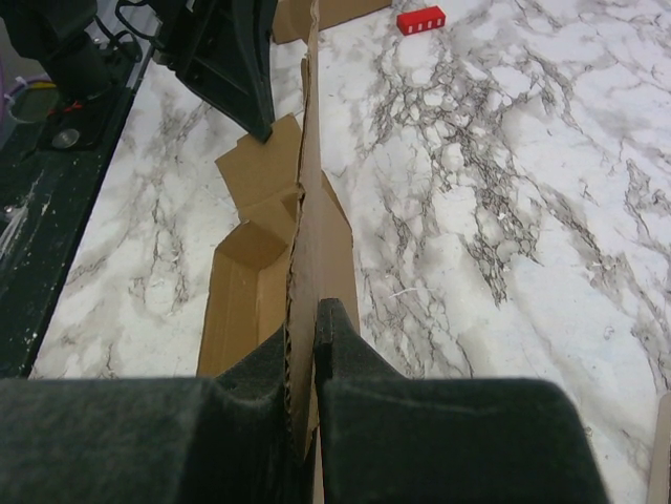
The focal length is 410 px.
Compared with the point at (581, 265), the point at (328, 175) is farther from the lens by 0.069 m.
The estimated distance from the point at (175, 183) to the point at (328, 175) is 0.158 m.
The Euclidean distance from the point at (491, 294) to the point at (581, 265) measures 0.084 m.
